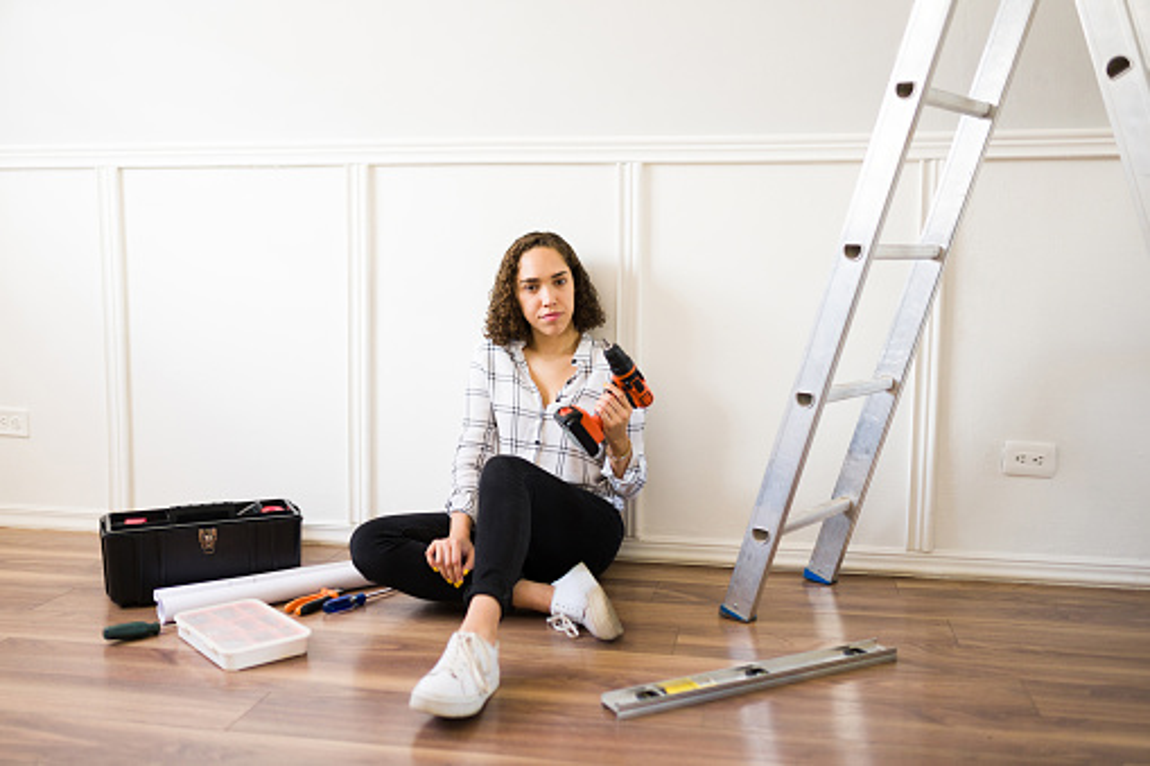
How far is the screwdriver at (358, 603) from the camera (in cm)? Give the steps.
Edges: (323, 603), (393, 592)
Real size across the line of sight: about 15.5 cm
Apparent size = sqrt((393 - 323)^2 + (603 - 592)^2) = 71 px
Focal length: about 980 px
Depth = focal length * real size / apparent size = 980 * 15.5 / 71 = 213.9 cm
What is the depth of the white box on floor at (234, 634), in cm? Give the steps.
Edges: (187, 644), (300, 622)
Real size across the line of sight: about 22.5 cm
Apparent size = sqrt((300 - 187)^2 + (644 - 622)^2) = 115 px
Depth = focal length * real size / apparent size = 980 * 22.5 / 115 = 191.7 cm
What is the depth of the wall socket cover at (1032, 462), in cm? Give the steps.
Edges: (1001, 458), (1057, 460)
Real size across the line of sight: about 13.6 cm
Apparent size = sqrt((1057 - 1001)^2 + (460 - 458)^2) = 56 px
Depth = focal length * real size / apparent size = 980 * 13.6 / 56 = 238.0 cm
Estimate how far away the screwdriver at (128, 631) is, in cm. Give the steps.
Edges: (102, 635), (161, 628)
Real size across the line of sight: about 11.8 cm
Apparent size = sqrt((161 - 102)^2 + (635 - 628)^2) = 59 px
Depth = focal length * real size / apparent size = 980 * 11.8 / 59 = 196.0 cm
